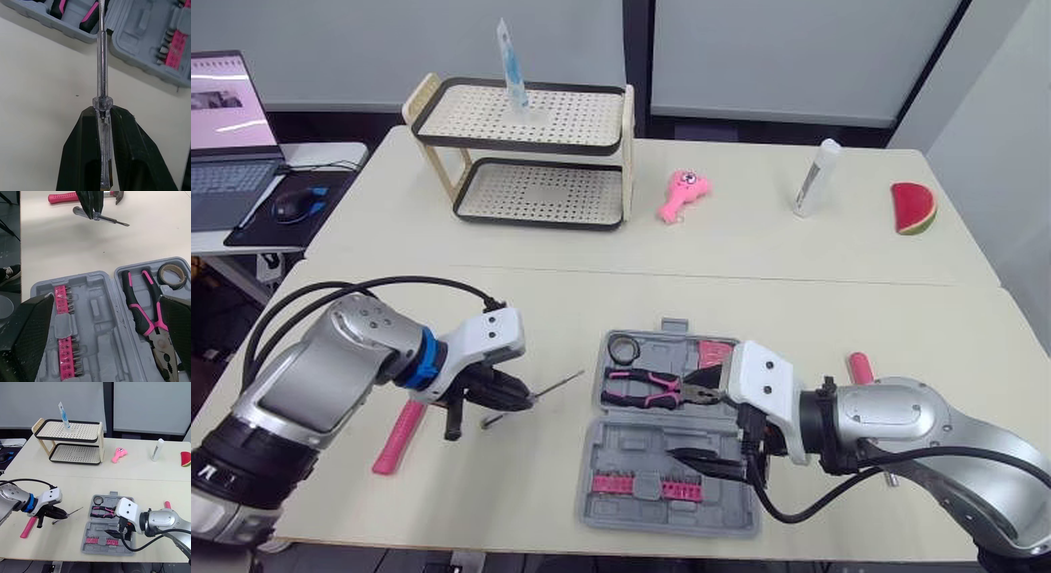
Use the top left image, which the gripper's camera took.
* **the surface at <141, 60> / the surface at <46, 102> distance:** 10.7 centimetres
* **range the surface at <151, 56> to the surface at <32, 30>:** 13.3 centimetres
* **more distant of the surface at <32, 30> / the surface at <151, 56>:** the surface at <151, 56>
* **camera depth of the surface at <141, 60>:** 16.5 centimetres
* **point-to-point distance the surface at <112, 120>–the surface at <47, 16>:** 11.7 centimetres
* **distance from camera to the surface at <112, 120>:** 9.0 centimetres
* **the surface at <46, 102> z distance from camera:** 15.7 centimetres
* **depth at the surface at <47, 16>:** 14.3 centimetres
